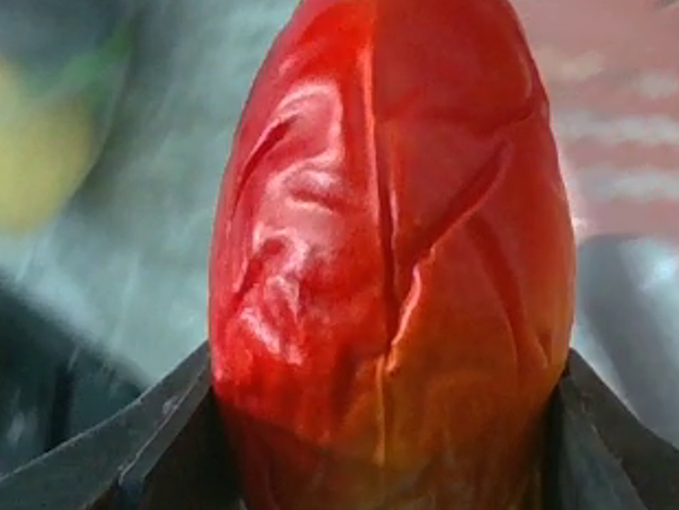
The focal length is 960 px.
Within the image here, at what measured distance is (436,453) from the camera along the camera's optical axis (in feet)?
0.359

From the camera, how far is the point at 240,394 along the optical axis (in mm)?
114

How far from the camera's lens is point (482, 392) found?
0.108 metres

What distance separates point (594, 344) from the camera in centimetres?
26.6

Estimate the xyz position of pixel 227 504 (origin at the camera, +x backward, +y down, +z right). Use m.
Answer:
(-0.119, 0.031, -0.013)

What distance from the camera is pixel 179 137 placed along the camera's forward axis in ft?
1.369

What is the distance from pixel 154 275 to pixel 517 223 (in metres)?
0.340

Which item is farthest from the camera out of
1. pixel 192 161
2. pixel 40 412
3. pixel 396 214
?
pixel 40 412

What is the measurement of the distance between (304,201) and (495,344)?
27 mm

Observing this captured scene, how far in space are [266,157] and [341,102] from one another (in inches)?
0.48

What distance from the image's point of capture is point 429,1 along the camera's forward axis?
0.351 ft

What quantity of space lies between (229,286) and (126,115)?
35.2cm

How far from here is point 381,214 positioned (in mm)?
101

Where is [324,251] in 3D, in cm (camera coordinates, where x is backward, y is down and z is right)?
(-10.4, 0.0, -0.1)

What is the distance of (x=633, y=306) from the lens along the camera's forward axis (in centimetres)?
25.6

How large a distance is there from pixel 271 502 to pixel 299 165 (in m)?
0.042

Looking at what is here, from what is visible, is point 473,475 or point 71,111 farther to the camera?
point 71,111

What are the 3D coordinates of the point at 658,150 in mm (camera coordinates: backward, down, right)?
(-235, -27, 81)

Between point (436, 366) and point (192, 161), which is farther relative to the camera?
point (192, 161)

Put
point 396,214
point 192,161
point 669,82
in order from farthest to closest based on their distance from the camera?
point 192,161 → point 669,82 → point 396,214

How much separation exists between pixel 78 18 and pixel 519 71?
0.331m

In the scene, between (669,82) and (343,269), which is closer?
(343,269)

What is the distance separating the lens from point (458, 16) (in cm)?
10.7
